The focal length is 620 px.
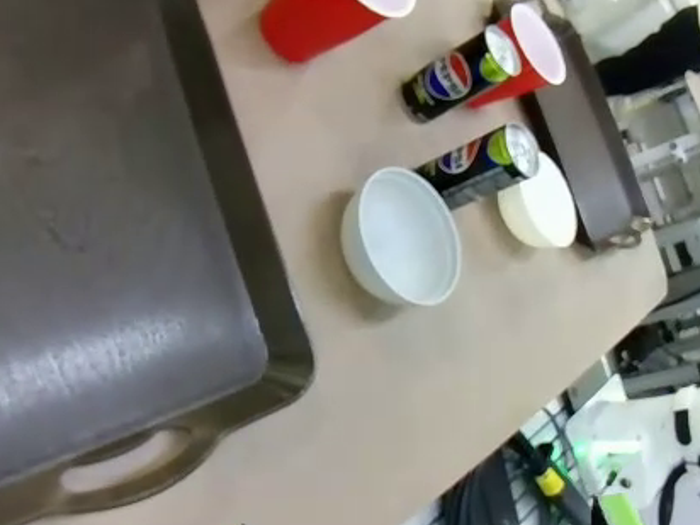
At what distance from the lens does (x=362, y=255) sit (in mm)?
462

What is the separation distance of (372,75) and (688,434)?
72.9cm

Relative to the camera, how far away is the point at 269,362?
1.362 ft

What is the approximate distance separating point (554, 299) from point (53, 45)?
0.608 meters

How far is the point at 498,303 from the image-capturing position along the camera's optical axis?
2.107 feet

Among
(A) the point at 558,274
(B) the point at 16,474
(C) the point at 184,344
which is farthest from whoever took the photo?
(A) the point at 558,274

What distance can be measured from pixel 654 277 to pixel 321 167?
0.761 meters

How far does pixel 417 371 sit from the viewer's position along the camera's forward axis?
52.6cm

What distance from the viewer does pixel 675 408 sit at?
87.7 cm

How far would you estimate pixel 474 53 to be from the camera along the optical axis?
0.547 metres

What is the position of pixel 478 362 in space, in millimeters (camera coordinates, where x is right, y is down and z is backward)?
(125, 98, -589)

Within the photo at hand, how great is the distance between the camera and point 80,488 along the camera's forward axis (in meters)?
0.305

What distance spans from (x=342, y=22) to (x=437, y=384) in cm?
31.9

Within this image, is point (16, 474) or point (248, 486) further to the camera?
point (248, 486)

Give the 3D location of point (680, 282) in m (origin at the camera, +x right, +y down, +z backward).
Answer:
(1.429, 0.077, -2.408)

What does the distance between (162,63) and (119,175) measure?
3.90 inches

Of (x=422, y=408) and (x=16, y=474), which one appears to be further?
(x=422, y=408)

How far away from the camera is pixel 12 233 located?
31.5 cm

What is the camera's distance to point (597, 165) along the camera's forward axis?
908 mm

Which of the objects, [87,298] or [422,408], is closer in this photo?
[87,298]

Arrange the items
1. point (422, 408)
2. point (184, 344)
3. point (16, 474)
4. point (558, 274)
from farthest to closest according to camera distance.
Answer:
point (558, 274), point (422, 408), point (184, 344), point (16, 474)

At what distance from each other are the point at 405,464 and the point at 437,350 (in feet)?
0.371

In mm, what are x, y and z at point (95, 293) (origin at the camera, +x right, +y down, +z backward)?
(-151, 17, -344)
